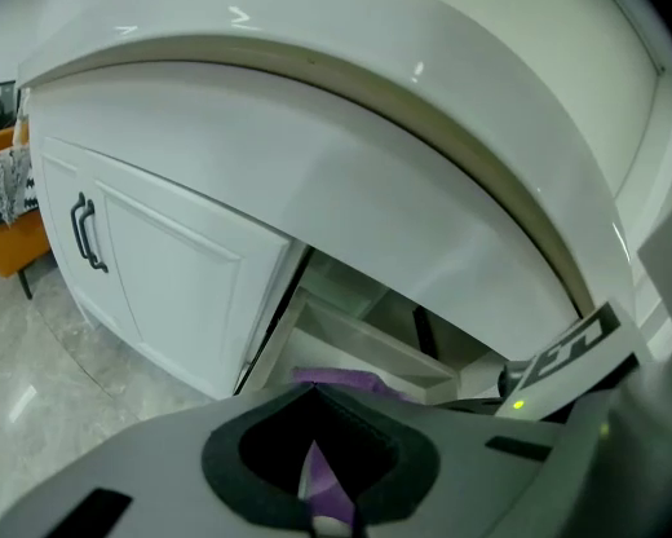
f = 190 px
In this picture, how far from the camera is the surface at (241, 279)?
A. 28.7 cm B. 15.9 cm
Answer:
B
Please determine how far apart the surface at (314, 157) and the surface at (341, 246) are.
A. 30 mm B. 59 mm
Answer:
B
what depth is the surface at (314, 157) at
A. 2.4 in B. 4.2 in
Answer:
B
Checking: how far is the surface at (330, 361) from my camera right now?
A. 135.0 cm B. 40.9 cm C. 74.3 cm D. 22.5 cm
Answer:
D
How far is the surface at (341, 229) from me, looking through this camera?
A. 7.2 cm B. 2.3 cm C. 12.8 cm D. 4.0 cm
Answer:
C
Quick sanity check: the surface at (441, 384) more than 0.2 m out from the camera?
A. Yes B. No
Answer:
A
